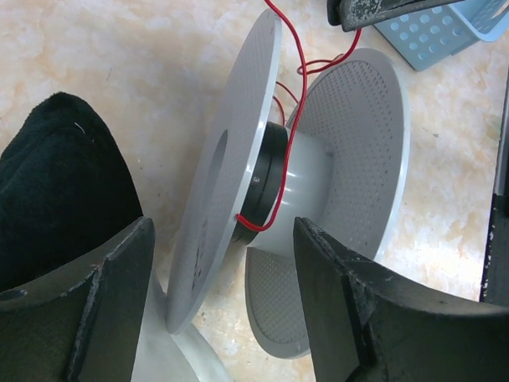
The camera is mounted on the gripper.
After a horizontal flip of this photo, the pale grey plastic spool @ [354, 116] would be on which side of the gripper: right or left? left
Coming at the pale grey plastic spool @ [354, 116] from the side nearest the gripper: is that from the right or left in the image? left
